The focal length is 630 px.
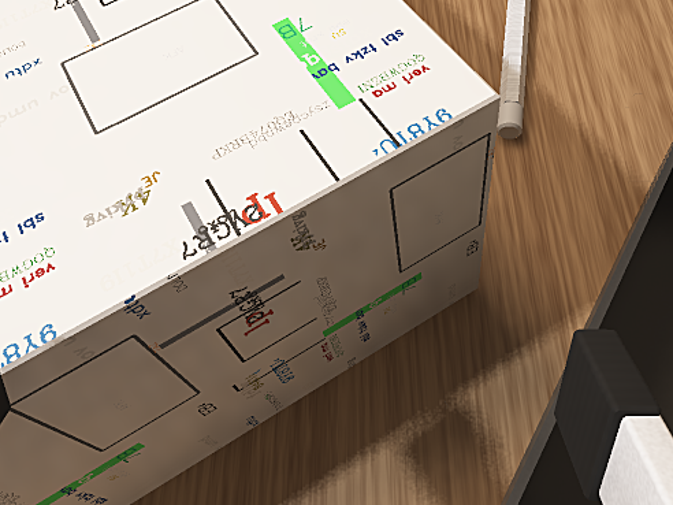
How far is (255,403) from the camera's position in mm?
193

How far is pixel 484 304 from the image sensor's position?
0.712 feet

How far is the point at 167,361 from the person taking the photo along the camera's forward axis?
148 millimetres

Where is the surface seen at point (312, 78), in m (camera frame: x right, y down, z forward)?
(-0.005, -0.040, 0.144)

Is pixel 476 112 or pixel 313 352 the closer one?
pixel 476 112

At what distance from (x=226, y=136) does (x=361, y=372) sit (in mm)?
103

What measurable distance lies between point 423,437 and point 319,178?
105mm

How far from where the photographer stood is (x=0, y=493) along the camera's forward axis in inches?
6.06

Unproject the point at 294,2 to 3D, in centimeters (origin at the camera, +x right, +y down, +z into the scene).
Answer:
(-1.0, -6.3, 15.8)

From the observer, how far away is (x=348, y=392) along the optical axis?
0.209m

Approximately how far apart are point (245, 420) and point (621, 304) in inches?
5.02

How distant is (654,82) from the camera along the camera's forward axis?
0.252m

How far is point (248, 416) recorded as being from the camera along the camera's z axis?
0.650ft

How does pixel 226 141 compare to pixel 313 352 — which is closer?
pixel 226 141

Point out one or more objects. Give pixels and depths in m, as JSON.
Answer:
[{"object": "pencil", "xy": [516, 41], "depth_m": 0.261}, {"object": "box", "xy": [177, 188], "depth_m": 0.134}]

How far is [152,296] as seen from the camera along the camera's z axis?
0.412 feet

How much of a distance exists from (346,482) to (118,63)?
0.443 feet
